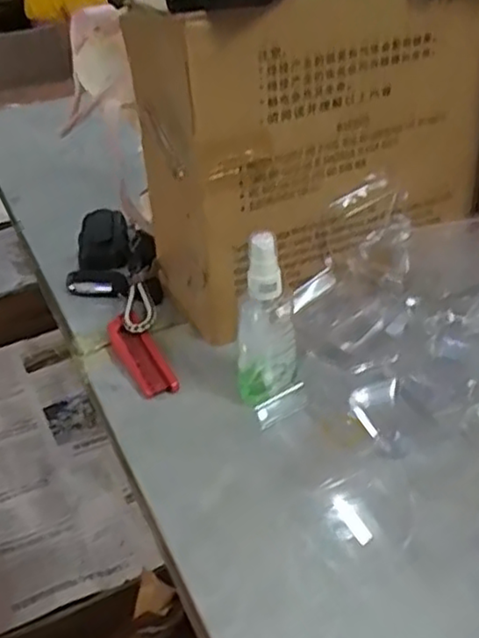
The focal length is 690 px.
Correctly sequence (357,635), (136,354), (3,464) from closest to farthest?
1. (357,635)
2. (136,354)
3. (3,464)

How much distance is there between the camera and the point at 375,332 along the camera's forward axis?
1.847 ft

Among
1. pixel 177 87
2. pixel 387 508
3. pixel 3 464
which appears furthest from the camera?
pixel 3 464

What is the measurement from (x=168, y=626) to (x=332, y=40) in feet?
1.831

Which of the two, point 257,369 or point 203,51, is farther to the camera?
point 257,369

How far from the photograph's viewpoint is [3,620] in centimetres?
78.3

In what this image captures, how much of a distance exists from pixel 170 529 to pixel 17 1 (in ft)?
8.457

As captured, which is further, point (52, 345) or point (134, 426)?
point (52, 345)

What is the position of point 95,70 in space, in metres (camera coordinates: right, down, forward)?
(-0.166, -0.285, 0.783)

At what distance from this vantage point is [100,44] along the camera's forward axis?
2.457 ft

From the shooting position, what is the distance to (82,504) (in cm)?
92.8

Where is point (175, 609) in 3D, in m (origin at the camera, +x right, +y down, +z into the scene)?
(-0.064, 0.289, 0.689)

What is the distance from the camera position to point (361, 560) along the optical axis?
16.18 inches

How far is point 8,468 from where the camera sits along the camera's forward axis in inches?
38.93

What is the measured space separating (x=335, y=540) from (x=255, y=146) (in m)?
0.290

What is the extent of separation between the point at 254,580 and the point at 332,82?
1.186ft

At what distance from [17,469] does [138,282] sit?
46.6 cm

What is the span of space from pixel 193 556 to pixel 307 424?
0.136m

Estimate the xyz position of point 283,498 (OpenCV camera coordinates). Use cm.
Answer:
(2.9, 11.9, 45.9)

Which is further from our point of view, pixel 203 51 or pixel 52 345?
pixel 52 345

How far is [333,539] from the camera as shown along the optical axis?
42.7 cm

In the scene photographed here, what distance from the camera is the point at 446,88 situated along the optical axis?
1.913 ft

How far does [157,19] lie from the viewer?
1.596ft
